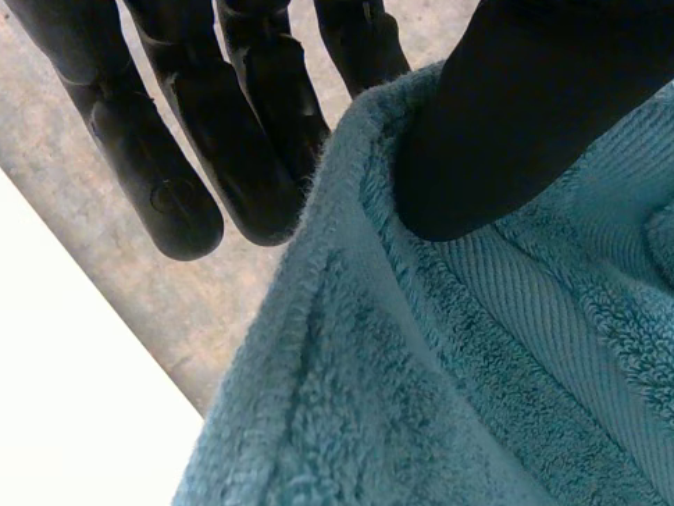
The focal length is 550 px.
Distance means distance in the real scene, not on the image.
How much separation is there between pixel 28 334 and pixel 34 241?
0.103 meters

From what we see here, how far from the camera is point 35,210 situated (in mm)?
621

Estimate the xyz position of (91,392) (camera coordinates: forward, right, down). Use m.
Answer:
(0.625, -0.285, 0.162)

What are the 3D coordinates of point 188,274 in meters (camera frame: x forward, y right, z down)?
(0.648, -0.177, 0.026)

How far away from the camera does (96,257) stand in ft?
2.093

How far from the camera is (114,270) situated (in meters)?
0.643

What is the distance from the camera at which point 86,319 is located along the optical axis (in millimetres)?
609

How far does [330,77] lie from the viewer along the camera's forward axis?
2.019ft

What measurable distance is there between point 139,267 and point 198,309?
0.085 metres

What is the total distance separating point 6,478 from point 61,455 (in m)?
0.064

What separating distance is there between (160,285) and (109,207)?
0.355 ft

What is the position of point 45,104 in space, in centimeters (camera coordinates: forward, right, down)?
(60.2, -32.7, -16.6)

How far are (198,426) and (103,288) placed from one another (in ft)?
0.654

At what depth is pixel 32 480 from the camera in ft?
2.042

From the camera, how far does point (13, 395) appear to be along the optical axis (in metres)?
0.608

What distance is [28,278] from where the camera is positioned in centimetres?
60.0

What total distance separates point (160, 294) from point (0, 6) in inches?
14.16

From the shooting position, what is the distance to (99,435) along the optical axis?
2.074ft
